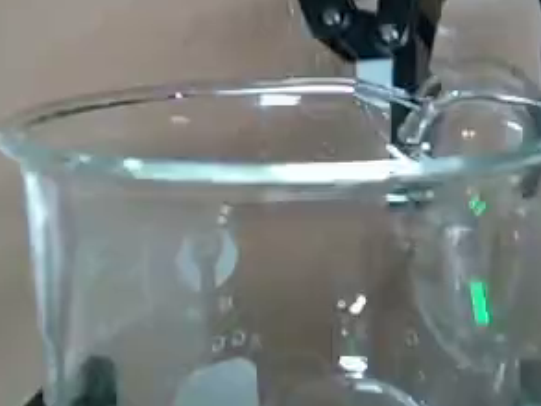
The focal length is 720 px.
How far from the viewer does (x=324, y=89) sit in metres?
0.327

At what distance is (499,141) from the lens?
0.195m

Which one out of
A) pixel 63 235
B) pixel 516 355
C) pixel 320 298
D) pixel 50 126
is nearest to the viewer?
pixel 63 235

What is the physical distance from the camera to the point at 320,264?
208 millimetres

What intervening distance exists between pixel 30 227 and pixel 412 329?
263 millimetres

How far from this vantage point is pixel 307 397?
0.185m

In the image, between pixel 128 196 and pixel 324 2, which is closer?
pixel 128 196

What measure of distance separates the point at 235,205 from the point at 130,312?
0.041m

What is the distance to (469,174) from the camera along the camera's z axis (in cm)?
13.8

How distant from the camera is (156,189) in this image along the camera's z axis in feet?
0.613

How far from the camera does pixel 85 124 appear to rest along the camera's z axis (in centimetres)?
40.6

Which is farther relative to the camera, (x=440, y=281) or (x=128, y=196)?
(x=440, y=281)

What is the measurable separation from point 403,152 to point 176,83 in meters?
0.253

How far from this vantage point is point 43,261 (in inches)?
14.24

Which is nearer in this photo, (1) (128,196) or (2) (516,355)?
(1) (128,196)

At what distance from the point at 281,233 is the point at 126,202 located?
4.5cm

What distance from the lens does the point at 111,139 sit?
39.0cm

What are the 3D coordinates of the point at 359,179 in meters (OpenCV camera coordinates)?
(0.017, -0.004, 0.136)

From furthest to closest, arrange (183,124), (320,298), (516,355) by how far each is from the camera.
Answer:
(183,124) → (516,355) → (320,298)

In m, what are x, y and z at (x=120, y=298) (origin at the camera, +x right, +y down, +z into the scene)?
(-0.036, 0.023, 0.184)

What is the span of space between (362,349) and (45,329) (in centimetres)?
20.5

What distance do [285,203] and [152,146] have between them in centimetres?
18.3

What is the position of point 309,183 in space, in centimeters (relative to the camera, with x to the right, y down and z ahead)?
(0.8, -0.4, 13.9)
